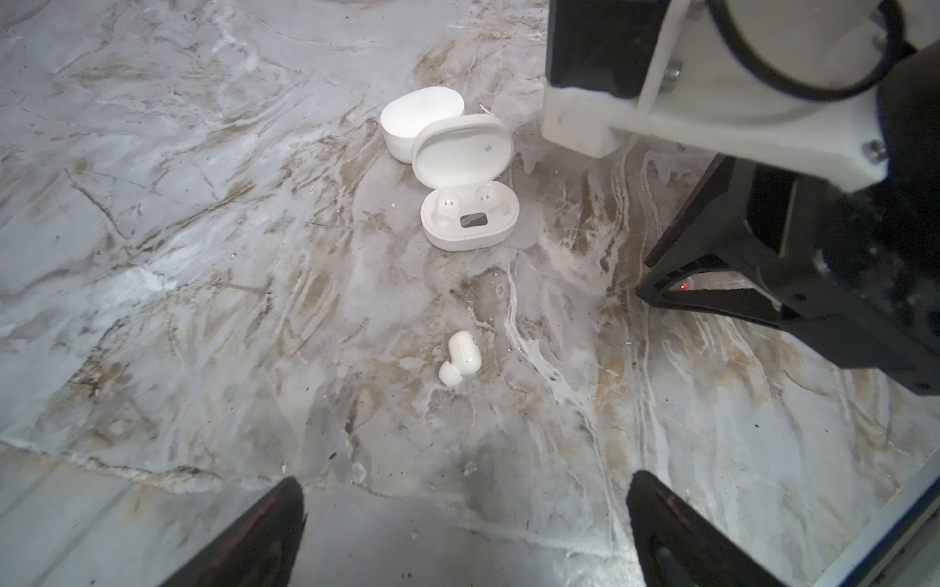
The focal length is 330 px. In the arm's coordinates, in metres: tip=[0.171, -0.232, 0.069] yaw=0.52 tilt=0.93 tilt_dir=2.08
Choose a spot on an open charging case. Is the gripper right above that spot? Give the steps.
Open charging case: pixel (470, 220)
Spot straight below the gripper: (458, 495)
Gap right in the image ~ 0.006 m
Gap up in the image ~ 0.133 m
Image right, in the arm's axes = (cos(yaw), sin(yaw)) = (cos(0.52), sin(0.52)) = (0.868, 0.497)
Image up, in the arm's axes = (-sin(yaw), cos(yaw)) = (-0.497, 0.868)
Move = gap right * image right + gap up * image up = 0.006 * (0.868, 0.497) + 0.133 * (-0.497, 0.868) = (-0.061, 0.118) m
Goal = tip + move = (0.171, -0.232) + (-0.061, 0.118) = (0.110, -0.114) m
Distance to move = sqrt((-0.061)**2 + 0.118**2) = 0.133 m
Lined up (within 0.02 m)? 0.133 >= 0.02, so no
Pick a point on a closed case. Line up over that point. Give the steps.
Closed case: pixel (416, 116)
Spot straight below the gripper: (458, 495)
Gap right in the image ~ -0.029 m
Gap up in the image ~ 0.210 m
Image right, in the arm's axes = (cos(yaw), sin(yaw)) = (cos(0.52), sin(0.52)) = (0.868, 0.497)
Image up, in the arm's axes = (-sin(yaw), cos(yaw)) = (-0.497, 0.868)
Move = gap right * image right + gap up * image up = -0.029 * (0.868, 0.497) + 0.210 * (-0.497, 0.868) = (-0.130, 0.168) m
Goal = tip + move = (0.171, -0.232) + (-0.130, 0.168) = (0.041, -0.064) m
Distance to move = sqrt((-0.130)**2 + 0.168**2) = 0.212 m
Lined up to begin with (within 0.02 m)? 0.212 >= 0.02, so no
